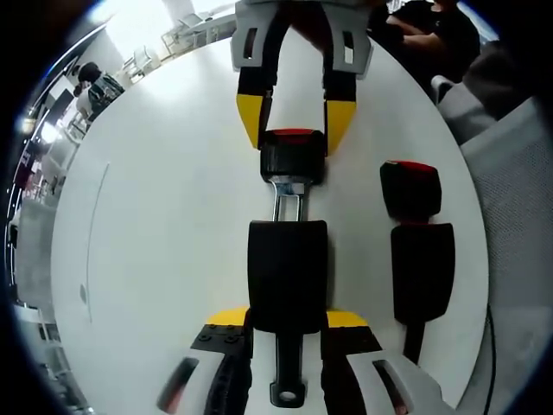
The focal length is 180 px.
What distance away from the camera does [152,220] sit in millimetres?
156

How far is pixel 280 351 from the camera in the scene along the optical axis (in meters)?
0.105

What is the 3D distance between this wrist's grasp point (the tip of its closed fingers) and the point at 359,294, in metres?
0.054

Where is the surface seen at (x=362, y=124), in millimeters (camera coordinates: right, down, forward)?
(81, -99, 159)

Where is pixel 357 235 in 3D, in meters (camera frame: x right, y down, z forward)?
(0.056, 0.012, 0.133)

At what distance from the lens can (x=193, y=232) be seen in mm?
148

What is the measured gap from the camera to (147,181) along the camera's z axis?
0.171 meters

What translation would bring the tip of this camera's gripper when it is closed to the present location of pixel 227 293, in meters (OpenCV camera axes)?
(-0.048, -0.001, 0.016)

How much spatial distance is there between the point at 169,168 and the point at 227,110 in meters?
0.095

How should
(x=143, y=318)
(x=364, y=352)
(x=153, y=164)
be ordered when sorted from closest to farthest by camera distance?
(x=364, y=352) < (x=143, y=318) < (x=153, y=164)

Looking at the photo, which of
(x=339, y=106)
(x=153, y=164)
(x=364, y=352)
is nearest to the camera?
(x=364, y=352)

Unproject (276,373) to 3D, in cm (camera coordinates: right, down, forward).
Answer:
(-0.7, 12.5, 11.1)

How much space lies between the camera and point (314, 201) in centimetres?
14.3

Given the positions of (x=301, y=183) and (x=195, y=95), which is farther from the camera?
(x=195, y=95)

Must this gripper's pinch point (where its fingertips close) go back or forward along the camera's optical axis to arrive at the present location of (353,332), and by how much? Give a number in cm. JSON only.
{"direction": "back", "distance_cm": 4.5}

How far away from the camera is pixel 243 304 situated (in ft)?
0.421

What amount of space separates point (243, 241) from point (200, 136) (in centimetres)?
13.3

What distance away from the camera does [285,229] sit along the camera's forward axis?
10.7 centimetres

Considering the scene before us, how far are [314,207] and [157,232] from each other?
0.152 m

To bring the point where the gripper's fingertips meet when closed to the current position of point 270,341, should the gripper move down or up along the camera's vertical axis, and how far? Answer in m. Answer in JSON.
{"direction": "down", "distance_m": 0.035}

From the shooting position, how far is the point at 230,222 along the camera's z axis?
14.6 cm

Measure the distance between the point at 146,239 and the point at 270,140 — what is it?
0.518ft

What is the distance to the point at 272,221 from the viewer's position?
0.111 m

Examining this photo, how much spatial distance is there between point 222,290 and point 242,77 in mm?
166

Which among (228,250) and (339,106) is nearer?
(339,106)

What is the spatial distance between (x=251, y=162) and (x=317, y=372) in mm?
189
